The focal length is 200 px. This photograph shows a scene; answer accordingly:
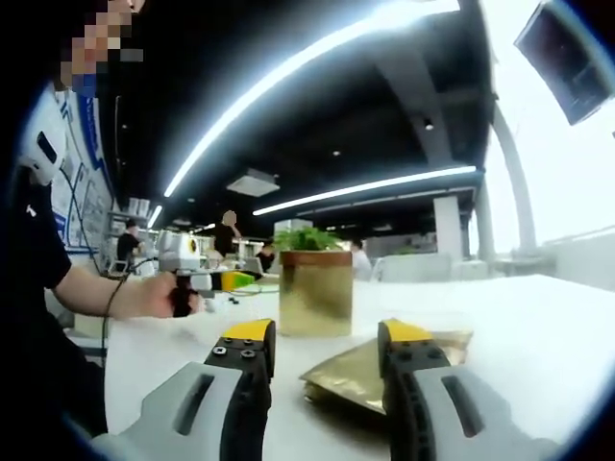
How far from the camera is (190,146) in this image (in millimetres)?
2842

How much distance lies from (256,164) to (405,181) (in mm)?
3125

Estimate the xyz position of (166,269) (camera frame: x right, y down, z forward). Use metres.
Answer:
(-0.269, 0.067, 0.268)

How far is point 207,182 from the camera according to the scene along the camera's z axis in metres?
4.105

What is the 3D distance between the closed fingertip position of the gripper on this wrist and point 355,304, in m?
0.499

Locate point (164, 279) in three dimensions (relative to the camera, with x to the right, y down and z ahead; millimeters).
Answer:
(-266, 83, 257)

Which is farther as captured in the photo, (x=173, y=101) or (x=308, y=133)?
(x=308, y=133)

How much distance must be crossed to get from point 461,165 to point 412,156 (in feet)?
4.502

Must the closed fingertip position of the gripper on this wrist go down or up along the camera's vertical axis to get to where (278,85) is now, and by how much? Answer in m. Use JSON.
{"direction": "up", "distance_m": 1.824}

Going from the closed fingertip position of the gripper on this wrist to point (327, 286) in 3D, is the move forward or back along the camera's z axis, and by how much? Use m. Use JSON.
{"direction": "forward", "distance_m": 0.184}

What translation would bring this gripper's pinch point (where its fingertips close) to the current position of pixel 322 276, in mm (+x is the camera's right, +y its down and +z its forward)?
(-14, 15, 183)

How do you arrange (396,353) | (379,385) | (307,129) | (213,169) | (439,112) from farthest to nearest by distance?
1. (213,169)
2. (307,129)
3. (439,112)
4. (379,385)
5. (396,353)

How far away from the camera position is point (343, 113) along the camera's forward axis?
2541mm

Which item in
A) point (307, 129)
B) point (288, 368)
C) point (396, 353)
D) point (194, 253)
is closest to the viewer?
point (396, 353)

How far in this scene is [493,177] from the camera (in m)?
3.090

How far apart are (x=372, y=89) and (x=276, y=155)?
2.047 meters

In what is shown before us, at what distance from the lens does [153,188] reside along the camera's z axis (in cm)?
393.2

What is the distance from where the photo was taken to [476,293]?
547 mm

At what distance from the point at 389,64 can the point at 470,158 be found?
119.85 inches

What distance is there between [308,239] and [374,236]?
4534 millimetres

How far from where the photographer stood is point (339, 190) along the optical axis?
4.610 meters

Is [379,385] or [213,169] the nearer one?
[379,385]

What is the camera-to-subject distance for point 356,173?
4.122 meters

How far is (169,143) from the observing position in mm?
2634

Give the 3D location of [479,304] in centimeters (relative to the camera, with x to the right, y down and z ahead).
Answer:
(42.5, 20.4, 41.0)

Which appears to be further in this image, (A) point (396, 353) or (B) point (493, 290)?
(B) point (493, 290)

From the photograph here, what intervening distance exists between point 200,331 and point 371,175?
428.4 cm
